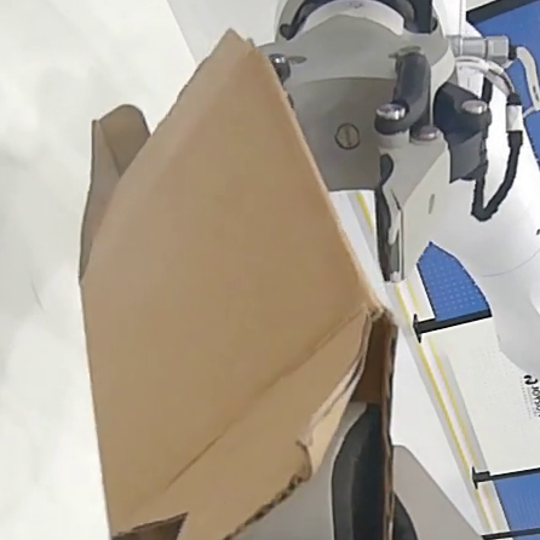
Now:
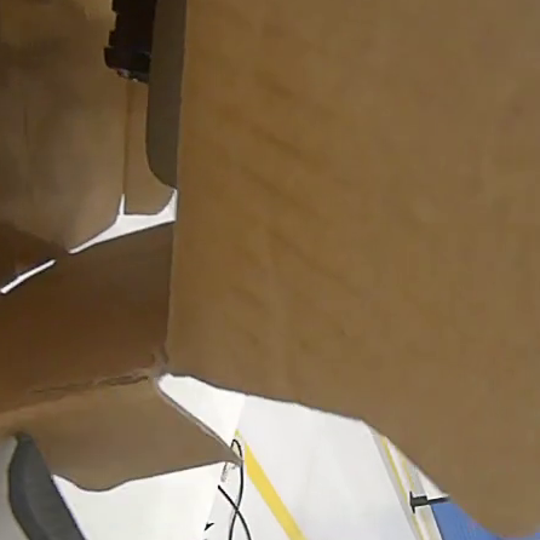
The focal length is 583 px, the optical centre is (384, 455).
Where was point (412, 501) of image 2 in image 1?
[474, 477]
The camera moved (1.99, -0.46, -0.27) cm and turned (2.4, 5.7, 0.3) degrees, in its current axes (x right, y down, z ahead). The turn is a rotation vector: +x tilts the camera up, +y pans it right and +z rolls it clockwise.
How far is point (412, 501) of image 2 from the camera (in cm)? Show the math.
Match in image 1: (474, 477)
Lens distortion: small
Corrected for the turn = (474, 477) rotated by (-2.4, -5.7, -0.3) degrees = (416, 501)
Shift in x = 416 - 412 = 4 px, too small to triangulate
Estimated depth ~ 407.8 cm
